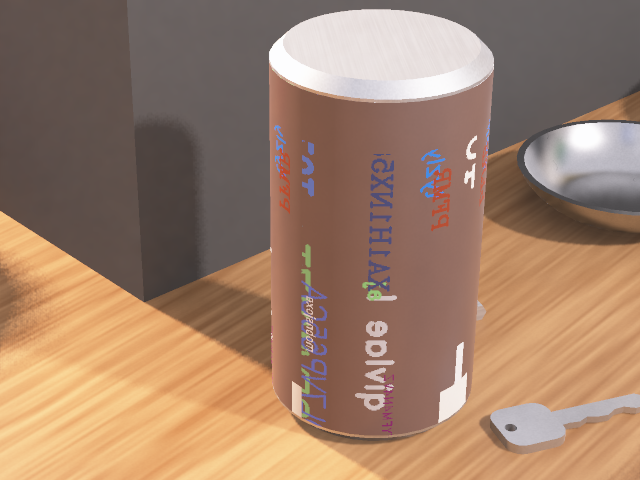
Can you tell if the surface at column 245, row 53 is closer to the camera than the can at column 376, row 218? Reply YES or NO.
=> NO
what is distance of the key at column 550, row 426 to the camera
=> The distance between the lens and the key at column 550, row 426 is 462 millimeters.
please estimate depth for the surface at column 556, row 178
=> The distance between the lens and the surface at column 556, row 178 is 613 millimeters.
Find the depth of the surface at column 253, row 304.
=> From the lens, the surface at column 253, row 304 is about 533 millimeters away.
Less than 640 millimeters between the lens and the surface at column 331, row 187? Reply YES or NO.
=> YES
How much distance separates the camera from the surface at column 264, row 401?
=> The surface at column 264, row 401 appears at a camera distance of 479 millimeters.
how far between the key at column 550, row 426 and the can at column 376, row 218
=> The 3D distance between the key at column 550, row 426 and the can at column 376, row 218 comes to 97 millimeters.
